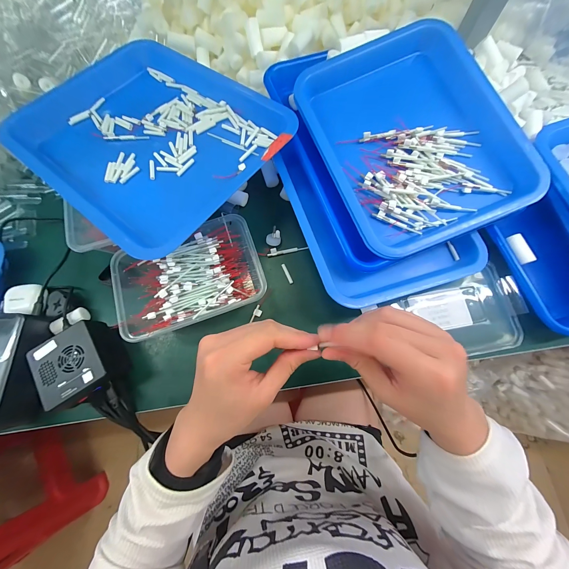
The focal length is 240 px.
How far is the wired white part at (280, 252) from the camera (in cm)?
34.9
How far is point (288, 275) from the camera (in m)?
0.338
